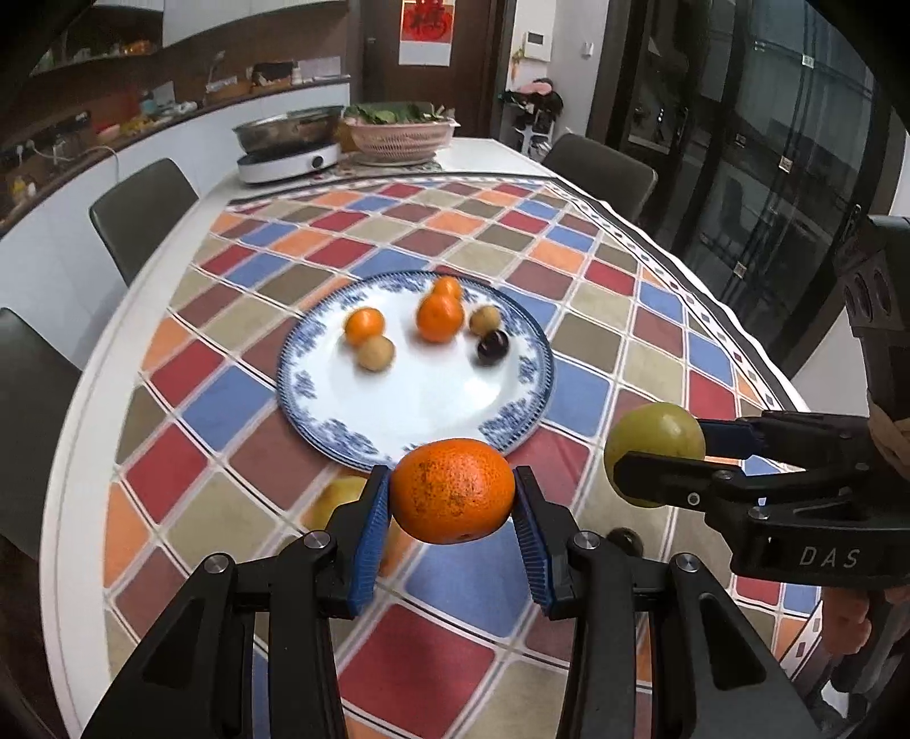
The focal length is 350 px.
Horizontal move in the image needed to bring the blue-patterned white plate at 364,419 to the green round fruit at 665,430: right.
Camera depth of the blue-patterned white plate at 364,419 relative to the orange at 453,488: farther.
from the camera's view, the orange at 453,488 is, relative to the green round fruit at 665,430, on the left.
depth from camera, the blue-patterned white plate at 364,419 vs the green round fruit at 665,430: farther
